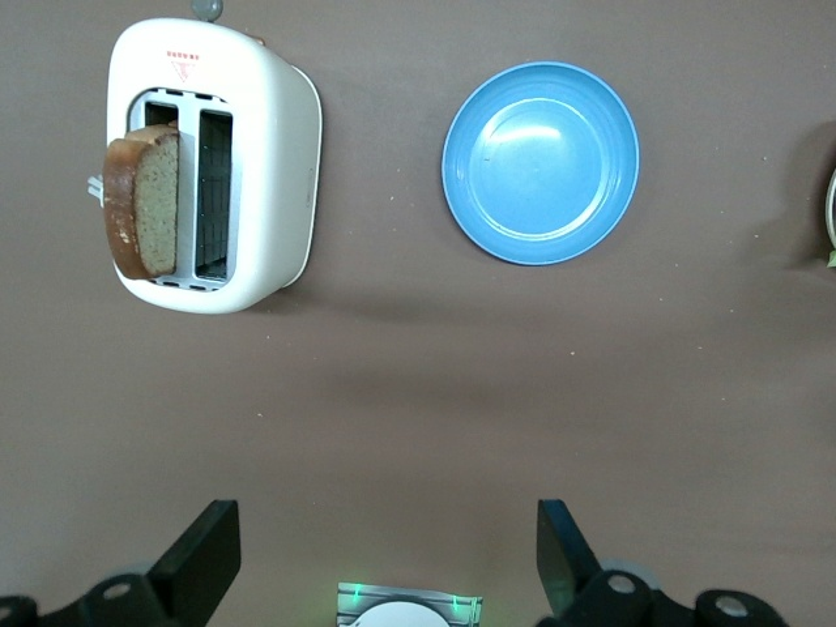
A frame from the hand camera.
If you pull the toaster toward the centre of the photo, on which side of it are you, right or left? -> right
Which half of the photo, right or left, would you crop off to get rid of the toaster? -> left
